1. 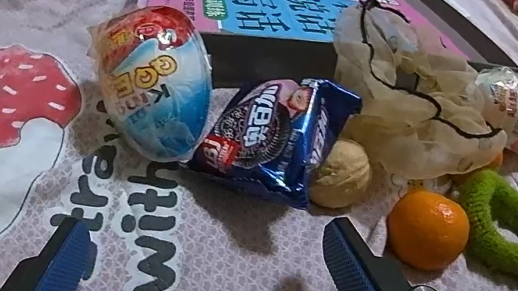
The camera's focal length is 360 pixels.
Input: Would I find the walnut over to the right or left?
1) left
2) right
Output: 2) right
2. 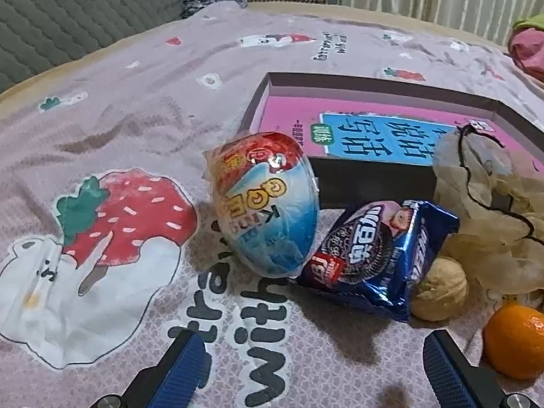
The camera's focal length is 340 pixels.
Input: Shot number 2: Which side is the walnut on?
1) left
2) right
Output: 2) right
